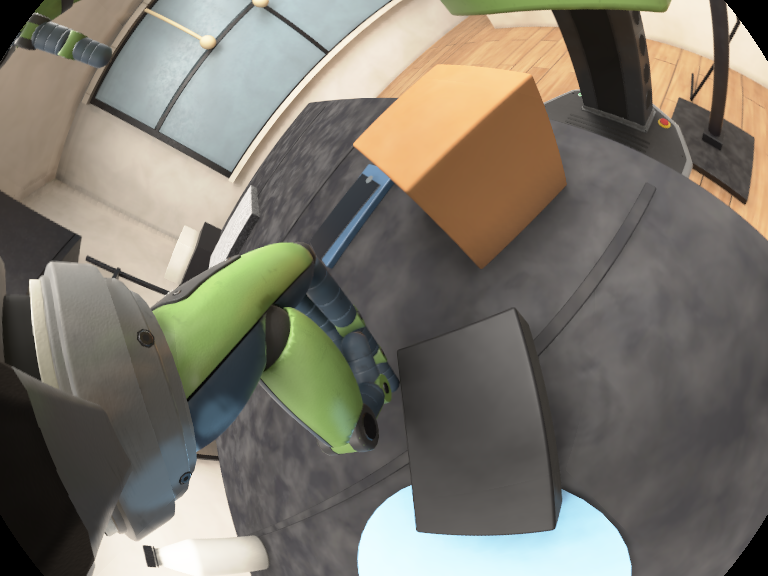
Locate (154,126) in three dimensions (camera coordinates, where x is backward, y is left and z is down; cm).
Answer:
(-149.9, 211.0, -148.5)

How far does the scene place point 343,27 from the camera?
170.5 cm

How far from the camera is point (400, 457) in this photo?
0.176m

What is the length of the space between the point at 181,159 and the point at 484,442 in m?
3.029

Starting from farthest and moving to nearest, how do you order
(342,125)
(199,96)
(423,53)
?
(423,53), (199,96), (342,125)

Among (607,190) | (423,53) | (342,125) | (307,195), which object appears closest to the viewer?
(607,190)

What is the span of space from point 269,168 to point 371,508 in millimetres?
1012

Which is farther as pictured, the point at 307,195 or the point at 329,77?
the point at 329,77

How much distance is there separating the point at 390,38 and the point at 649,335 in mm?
3308

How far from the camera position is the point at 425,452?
5.11 inches

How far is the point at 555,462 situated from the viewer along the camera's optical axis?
0.099 m

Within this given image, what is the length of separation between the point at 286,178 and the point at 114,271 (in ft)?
4.139

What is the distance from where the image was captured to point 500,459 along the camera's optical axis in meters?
0.103

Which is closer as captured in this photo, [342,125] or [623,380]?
[623,380]

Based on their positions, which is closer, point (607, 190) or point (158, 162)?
point (607, 190)

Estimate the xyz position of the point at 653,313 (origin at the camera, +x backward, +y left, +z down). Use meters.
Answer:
(-0.100, -0.158, 0.015)

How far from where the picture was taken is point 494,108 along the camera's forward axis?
105 mm

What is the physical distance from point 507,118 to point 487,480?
185 mm

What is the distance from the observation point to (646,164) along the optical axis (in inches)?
4.60

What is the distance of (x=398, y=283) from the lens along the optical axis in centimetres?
24.4

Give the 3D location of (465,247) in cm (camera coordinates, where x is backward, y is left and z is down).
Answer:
(-16.8, -5.3, -2.6)

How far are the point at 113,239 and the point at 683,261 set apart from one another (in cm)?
305.5

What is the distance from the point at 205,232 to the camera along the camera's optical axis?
1474 mm
